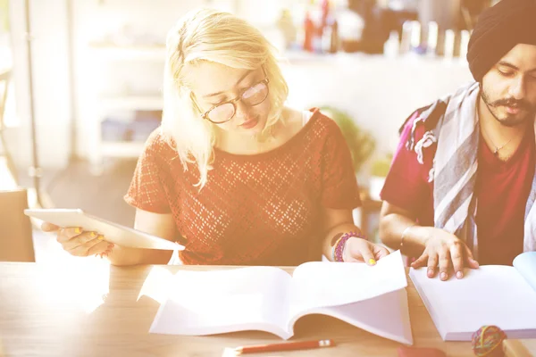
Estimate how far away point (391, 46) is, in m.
3.266
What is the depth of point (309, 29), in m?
3.389
